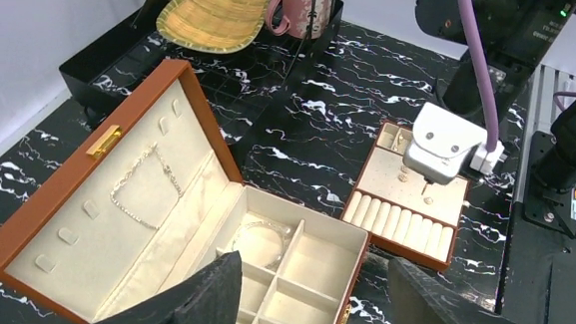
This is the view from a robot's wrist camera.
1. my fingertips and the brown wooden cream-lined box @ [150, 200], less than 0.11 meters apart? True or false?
false
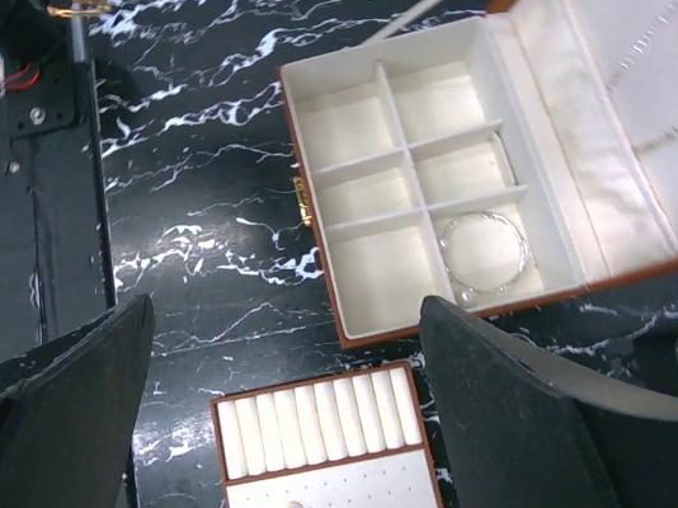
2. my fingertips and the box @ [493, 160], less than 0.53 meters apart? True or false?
true
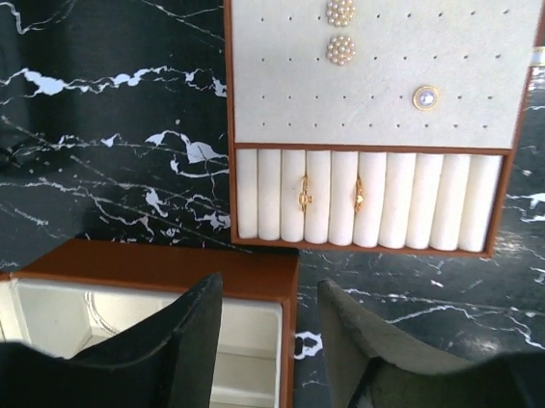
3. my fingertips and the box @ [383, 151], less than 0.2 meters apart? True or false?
true
